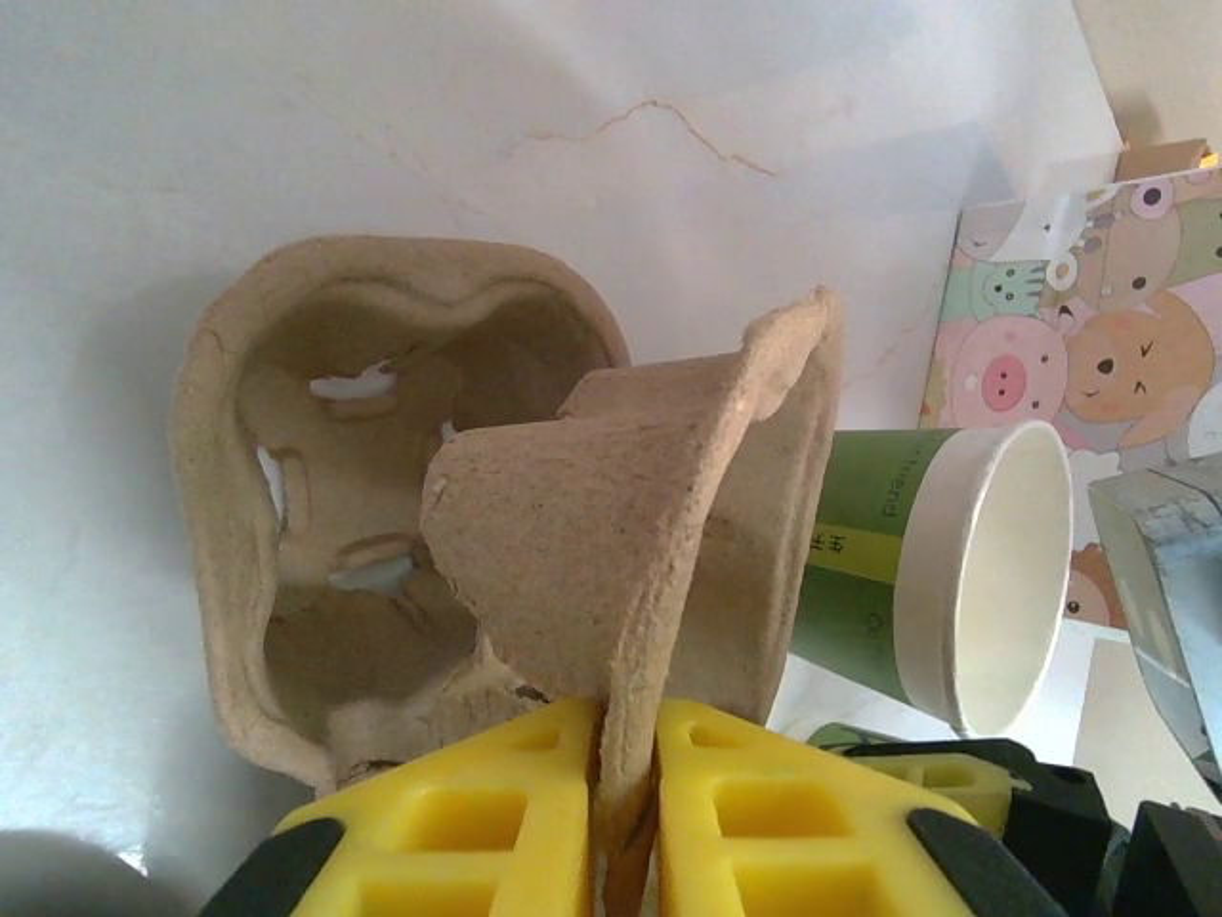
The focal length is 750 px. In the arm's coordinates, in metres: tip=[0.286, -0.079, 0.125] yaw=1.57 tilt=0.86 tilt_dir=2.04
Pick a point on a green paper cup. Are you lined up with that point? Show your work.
Green paper cup: pixel (953, 575)
Going straight down, the gripper lands at: (283, 584)
Gap right in the picture ≈ 0.108 m
Gap up in the picture ≈ -0.001 m
Picture right, in the arm's axes = (cos(yaw), sin(yaw)) = (cos(1.57), sin(1.57)) = (0.001, 1.000)
Picture up, in the arm's axes = (-sin(yaw), cos(yaw)) = (-1.000, 0.001)
Move = gap right × picture right + gap up × picture up = 0.108 × (0.001, 1.000) + (-0.001) × (-1.000, 0.001) = (0.001, 0.108) m
New position = tip + move = (0.286, -0.079) + (0.001, 0.108) = (0.287, 0.029) m
Distance to move = √(0.001² + 0.108²) = 0.108 m
Lined up (within 0.02 m)? 0.108 ≥ 0.02, so no
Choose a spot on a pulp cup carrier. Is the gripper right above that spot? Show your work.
Pulp cup carrier: pixel (652, 518)
Going straight down, the gripper lands at: (283, 584)
Gap right in the picture ≈ -0.002 m
Gap up in the picture ≈ 0.029 m
Picture right, in the arm's axes = (cos(yaw), sin(yaw)) = (cos(1.57), sin(1.57)) = (0.001, 1.000)
Picture up, in the arm's axes = (-sin(yaw), cos(yaw)) = (-1.000, 0.001)
Move = gap right × picture right + gap up × picture up = -0.002 × (0.001, 1.000) + 0.029 × (-1.000, 0.001) = (-0.029, -0.002) m
New position = tip + move = (0.286, -0.079) + (-0.029, -0.002) = (0.257, -0.081) m
Distance to move = √((-0.029)² + (-0.002)²) = 0.029 m
Lined up (within 0.02 m)? 0.029 ≥ 0.02, so no
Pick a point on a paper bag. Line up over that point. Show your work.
Paper bag: pixel (1089, 325)
Going straight down, the gripper lands at: (283, 584)
Gap right in the picture ≈ 0.345 m
Gap up in the picture ≈ 0.067 m
Picture right, in the arm's axes = (cos(yaw), sin(yaw)) = (cos(1.57), sin(1.57)) = (0.001, 1.000)
Picture up, in the arm's axes = (-sin(yaw), cos(yaw)) = (-1.000, 0.001)
Move = gap right × picture right + gap up × picture up = 0.345 × (0.001, 1.000) + 0.067 × (-1.000, 0.001) = (-0.067, 0.345) m
New position = tip + move = (0.286, -0.079) + (-0.067, 0.345) = (0.219, 0.266) m
Distance to move = √((-0.067)² + 0.345²) = 0.351 m
Already lined up (within 0.02 m)? 0.351 ≥ 0.02, so no
